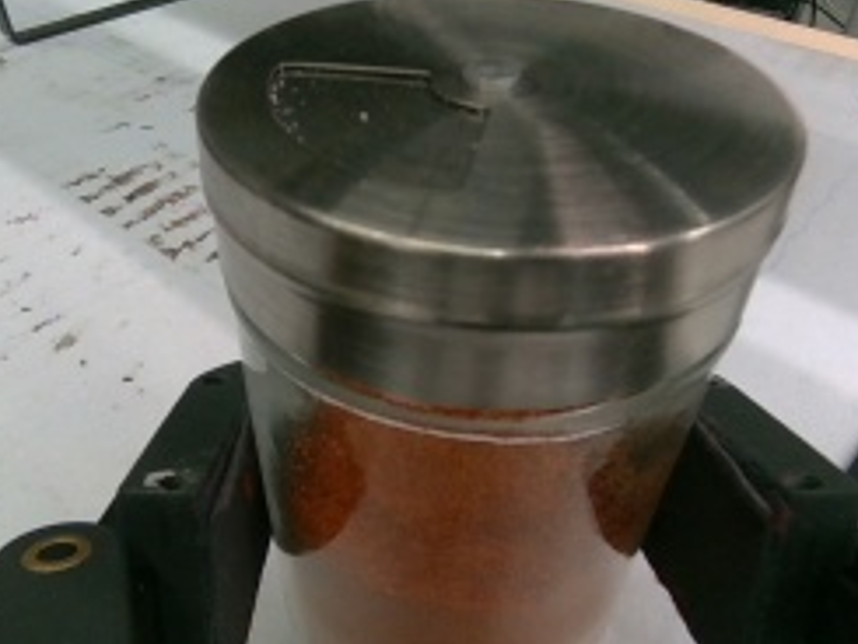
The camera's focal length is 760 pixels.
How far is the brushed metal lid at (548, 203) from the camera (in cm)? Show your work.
Physical size ≈ 3.4 cm
Endpoints: (207, 184), (781, 216)
Apparent size = √((781 - 207)² + (216 - 184)²) = 575 px
Depth = focal length · physical size / apparent size = 760 · 3.4 / 575 = 4.5 cm
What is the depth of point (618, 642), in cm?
13.3
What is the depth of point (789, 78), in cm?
30.2
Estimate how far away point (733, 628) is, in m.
0.074
